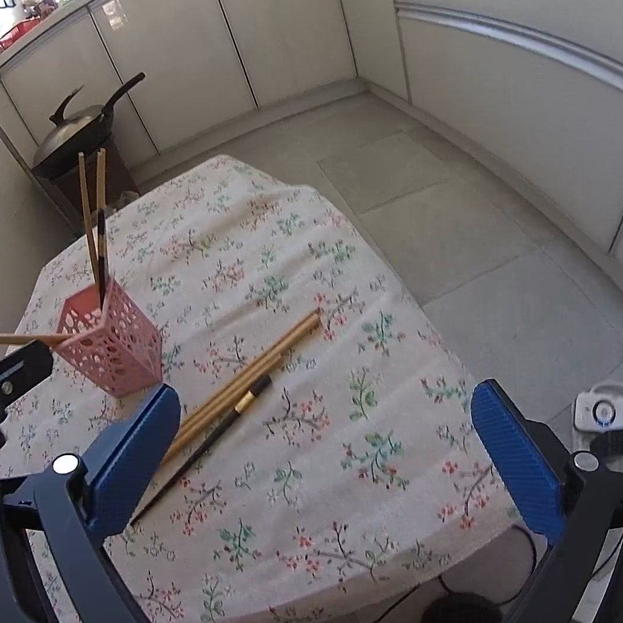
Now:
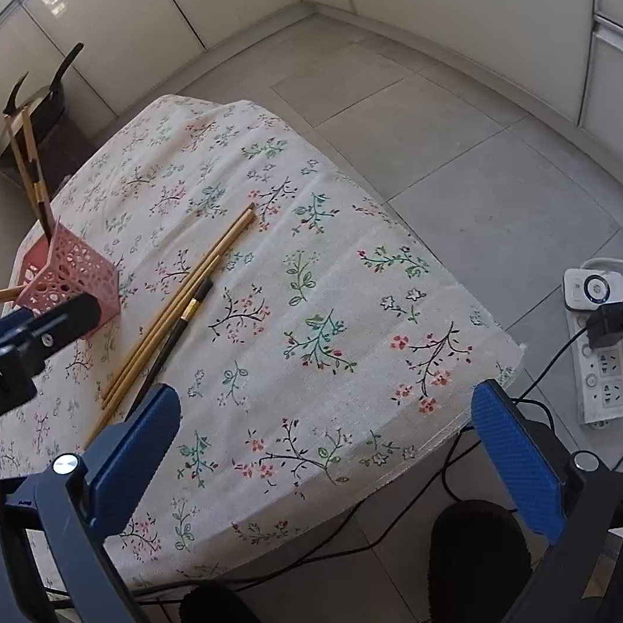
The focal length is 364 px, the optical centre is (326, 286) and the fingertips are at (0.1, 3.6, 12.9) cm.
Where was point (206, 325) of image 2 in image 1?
[261, 421]
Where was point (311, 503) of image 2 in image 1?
[350, 596]
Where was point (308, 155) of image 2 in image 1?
[377, 269]
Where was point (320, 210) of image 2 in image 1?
[387, 331]
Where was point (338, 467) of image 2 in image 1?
[382, 568]
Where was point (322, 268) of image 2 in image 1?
[385, 390]
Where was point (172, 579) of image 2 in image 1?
out of view
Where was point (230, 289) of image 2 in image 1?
[290, 391]
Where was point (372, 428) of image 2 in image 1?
[417, 538]
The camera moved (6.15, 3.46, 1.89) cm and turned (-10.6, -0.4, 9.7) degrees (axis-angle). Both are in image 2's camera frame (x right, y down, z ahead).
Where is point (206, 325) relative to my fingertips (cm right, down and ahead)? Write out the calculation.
Match in image 1: (261, 421)
Lens distortion: small
Corrected for the turn = (261, 421) rotated by (10.6, 0.4, -9.7) degrees = (284, 357)
Shift in x = 284 - 206 = 78 px
Pixels from centre = 284 - 326 = -42 px
Depth = (focal length * move right - pixels from centre * move ahead) / shift = (364 * 6.15 - (-42) * 1.89) / 78 = (2238.6 - (-79.38)) / 78 = 2317.98 / 78 = 29.7 cm
Right of the camera ~ -10.2 cm
Down from the camera ~ 3.3 cm
From the fingertips = (right, down, depth) - fingertips = (-10.2, 3.3, 29.7) - (0.1, 3.6, 12.9) = (-10.3, -0.3, 16.8) cm
Between the fingers? no
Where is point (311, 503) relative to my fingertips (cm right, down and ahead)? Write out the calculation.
Match in image 1: (350, 596)
Lens distortion: too large to triangulate
Depth ~ 20.3 cm
Right of the camera ~ -0.9 cm
Down from the camera ~ 13.9 cm
From the fingertips = (right, down, depth) - fingertips = (-0.9, 13.9, 20.3) - (0.1, 3.6, 12.9) = (-1.0, 10.3, 7.4) cm
Between the fingers? no
